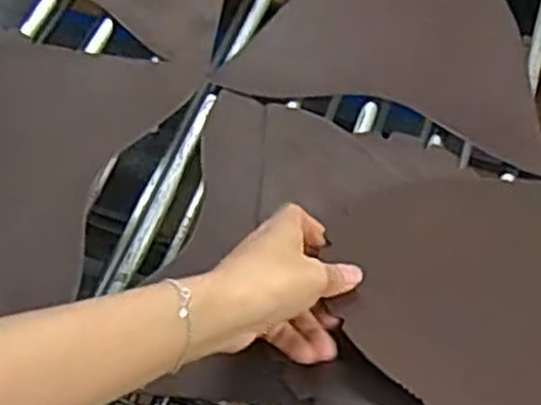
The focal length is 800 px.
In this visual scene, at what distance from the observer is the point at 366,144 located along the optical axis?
0.606 m

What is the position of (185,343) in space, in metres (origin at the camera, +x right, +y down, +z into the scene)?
(-0.042, 0.070, 0.392)

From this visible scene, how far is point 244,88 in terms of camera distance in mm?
630

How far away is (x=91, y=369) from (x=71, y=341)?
0.057 feet

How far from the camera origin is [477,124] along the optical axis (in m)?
0.632

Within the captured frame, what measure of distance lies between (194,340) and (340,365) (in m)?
0.122

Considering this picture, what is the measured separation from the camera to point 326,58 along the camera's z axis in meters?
0.659

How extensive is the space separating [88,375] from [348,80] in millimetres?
377

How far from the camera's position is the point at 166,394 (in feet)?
1.600

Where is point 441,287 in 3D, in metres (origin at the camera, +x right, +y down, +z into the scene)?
(0.115, 0.058, 0.542)

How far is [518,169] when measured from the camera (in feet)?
1.988

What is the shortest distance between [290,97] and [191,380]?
245 millimetres

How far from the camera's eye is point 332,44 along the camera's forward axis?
0.667 metres

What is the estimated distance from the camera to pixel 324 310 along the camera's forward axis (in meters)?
0.505

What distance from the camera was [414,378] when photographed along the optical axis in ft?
1.645

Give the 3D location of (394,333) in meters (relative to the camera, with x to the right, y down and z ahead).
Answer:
(0.079, 0.085, 0.515)
